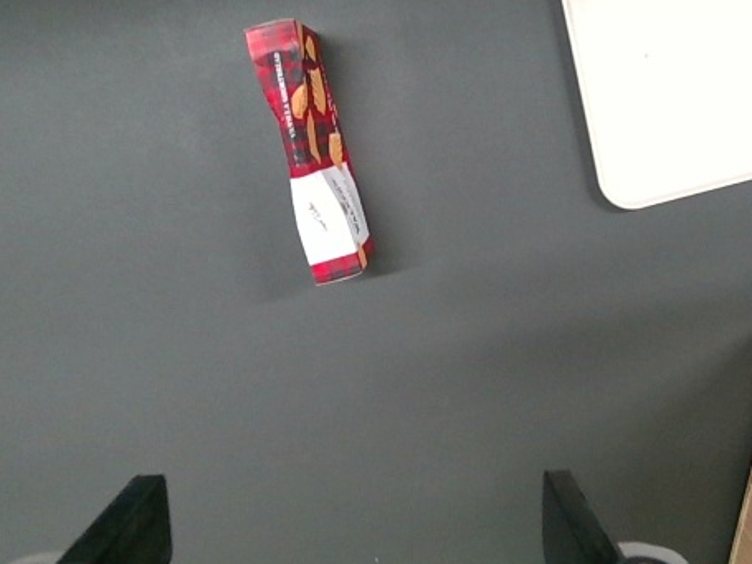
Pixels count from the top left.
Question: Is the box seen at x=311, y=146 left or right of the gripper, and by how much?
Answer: Left 0.056 meters

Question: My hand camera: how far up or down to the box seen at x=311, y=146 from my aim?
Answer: Up 0.093 meters

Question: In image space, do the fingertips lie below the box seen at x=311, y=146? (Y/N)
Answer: Y

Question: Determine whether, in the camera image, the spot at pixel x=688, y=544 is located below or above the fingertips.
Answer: Below

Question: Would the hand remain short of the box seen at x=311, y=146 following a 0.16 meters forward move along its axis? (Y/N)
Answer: Y

